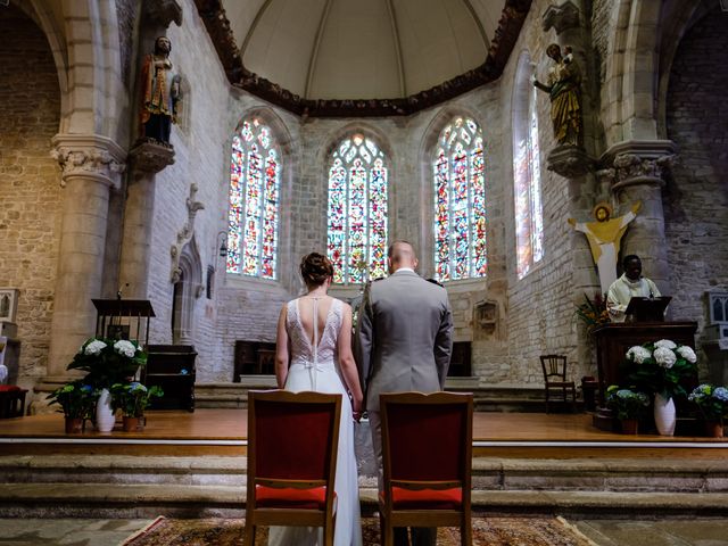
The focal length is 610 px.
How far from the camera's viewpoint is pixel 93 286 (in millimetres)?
8672

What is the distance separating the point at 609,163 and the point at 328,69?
10.8 meters

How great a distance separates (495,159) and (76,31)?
1026cm

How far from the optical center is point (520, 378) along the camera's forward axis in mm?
13438

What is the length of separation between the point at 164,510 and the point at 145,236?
20.1ft

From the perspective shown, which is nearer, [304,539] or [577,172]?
[304,539]

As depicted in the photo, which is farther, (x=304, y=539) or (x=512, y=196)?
(x=512, y=196)

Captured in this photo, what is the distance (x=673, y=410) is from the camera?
5.80 meters

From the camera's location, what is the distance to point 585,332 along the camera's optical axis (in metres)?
9.37

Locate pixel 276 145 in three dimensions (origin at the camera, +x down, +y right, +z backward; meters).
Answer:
(-3.73, -2.54, -17.80)

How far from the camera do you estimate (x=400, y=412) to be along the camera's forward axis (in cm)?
269

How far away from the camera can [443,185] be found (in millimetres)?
17234

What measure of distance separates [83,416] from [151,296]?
4864mm

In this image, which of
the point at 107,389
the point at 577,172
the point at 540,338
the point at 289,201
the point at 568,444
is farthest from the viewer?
the point at 289,201

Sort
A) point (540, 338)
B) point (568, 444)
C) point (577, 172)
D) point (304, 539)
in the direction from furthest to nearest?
point (540, 338) > point (577, 172) > point (568, 444) > point (304, 539)

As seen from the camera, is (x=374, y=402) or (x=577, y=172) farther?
(x=577, y=172)

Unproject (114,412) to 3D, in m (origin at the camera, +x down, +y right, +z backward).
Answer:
(1.35, -2.42, -5.91)

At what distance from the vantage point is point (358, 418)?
3.19 m

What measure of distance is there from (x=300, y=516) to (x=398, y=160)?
52.2ft

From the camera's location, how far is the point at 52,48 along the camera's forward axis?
9.12 m

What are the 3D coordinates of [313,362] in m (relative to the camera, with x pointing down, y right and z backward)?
(0.47, -0.26, -3.19)

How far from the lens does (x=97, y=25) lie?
8.93m

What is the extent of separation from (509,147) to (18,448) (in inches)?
493
